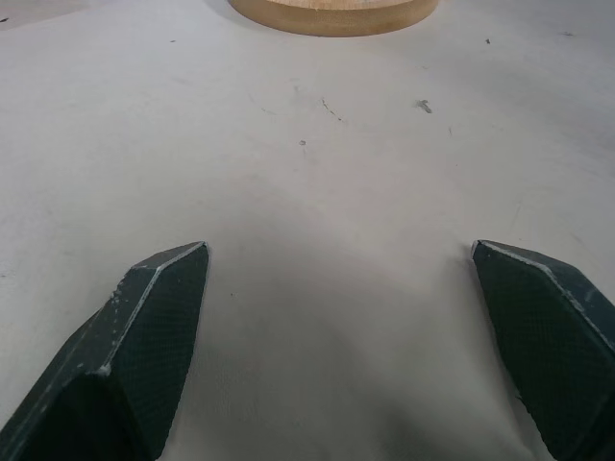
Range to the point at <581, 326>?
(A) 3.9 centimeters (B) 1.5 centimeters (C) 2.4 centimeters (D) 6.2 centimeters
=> D
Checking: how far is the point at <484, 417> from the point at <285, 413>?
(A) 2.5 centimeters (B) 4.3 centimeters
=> B
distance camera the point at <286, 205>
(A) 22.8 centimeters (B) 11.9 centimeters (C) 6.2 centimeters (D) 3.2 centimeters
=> B
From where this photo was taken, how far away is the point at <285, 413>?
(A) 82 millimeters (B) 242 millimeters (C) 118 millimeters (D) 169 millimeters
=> A
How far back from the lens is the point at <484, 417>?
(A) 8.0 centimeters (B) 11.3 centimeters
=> A
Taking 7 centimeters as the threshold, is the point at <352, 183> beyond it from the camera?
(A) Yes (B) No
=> A
